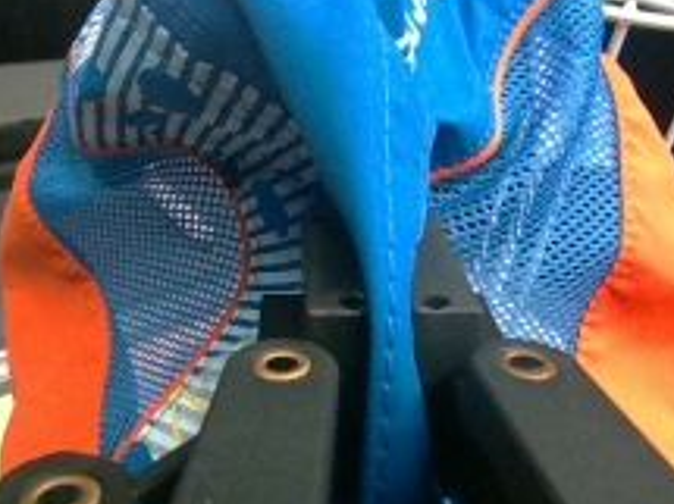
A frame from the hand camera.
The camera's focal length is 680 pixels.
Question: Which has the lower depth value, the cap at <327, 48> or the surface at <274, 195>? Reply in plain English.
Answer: Between the cap at <327, 48> and the surface at <274, 195>, the one closer to the camera is the cap at <327, 48>.

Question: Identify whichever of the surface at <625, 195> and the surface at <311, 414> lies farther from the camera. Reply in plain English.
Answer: When the surface at <625, 195> and the surface at <311, 414> are compared by camera distance, the farther is the surface at <625, 195>.

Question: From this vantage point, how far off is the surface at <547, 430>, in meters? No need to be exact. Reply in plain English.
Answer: The surface at <547, 430> appears at a camera distance of 0.07 metres.

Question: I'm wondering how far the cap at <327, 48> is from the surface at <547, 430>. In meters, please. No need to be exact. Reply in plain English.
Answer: Straight-line distance, the surface at <547, 430> to the cap at <327, 48>: 0.05 metres.

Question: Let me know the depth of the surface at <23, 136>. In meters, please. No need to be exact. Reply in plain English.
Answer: Looking through the camera, the surface at <23, 136> is about 2.09 metres away.

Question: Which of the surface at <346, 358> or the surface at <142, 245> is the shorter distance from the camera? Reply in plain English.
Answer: Out of the surface at <346, 358> and the surface at <142, 245>, closest to the camera is the surface at <346, 358>.

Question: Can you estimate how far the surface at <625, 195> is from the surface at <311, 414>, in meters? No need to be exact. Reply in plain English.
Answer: From the surface at <311, 414> to the surface at <625, 195> it is 0.10 metres.

